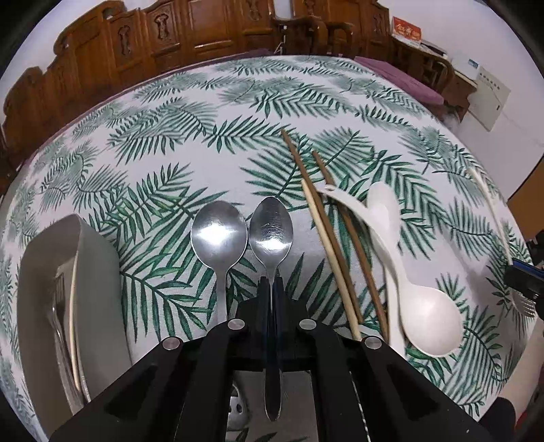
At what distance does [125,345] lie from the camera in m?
0.110

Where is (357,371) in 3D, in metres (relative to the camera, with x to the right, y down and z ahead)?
(0.032, 0.053, 0.061)

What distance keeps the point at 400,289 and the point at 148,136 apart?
0.341m

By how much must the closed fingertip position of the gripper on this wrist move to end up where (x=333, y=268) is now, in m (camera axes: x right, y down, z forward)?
(0.044, -0.008, 0.014)

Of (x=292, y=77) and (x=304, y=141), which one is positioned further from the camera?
(x=292, y=77)

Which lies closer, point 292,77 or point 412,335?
point 412,335

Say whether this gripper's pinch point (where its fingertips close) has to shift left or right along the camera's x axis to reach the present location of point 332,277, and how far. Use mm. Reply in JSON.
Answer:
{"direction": "right", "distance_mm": 44}

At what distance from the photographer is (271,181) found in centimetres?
18.8

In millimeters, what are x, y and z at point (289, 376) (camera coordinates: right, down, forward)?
(11, 93, 111)

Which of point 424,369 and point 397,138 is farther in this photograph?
point 397,138

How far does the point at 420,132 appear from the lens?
9.78 inches

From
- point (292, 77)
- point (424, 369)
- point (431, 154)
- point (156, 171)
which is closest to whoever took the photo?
point (424, 369)

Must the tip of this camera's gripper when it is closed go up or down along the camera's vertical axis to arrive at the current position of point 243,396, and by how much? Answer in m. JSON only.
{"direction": "down", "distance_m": 0.072}

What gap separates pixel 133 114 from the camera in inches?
11.37

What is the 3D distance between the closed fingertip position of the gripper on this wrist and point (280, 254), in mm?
21

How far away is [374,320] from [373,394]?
93mm

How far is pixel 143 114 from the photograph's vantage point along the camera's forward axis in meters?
0.281

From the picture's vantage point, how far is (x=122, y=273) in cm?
14.4

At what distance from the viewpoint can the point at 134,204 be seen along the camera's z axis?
0.180m

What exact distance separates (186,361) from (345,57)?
0.799m

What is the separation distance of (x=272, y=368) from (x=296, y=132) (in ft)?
0.761

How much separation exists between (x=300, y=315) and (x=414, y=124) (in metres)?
0.361

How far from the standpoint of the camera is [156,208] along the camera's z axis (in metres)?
0.175

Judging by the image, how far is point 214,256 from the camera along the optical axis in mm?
144

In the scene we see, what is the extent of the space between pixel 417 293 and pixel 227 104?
0.330 m

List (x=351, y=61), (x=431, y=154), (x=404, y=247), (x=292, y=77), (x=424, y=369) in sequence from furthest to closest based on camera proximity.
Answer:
(x=351, y=61), (x=292, y=77), (x=431, y=154), (x=404, y=247), (x=424, y=369)

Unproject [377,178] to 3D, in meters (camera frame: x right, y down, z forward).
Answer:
(0.108, -0.054, 0.191)
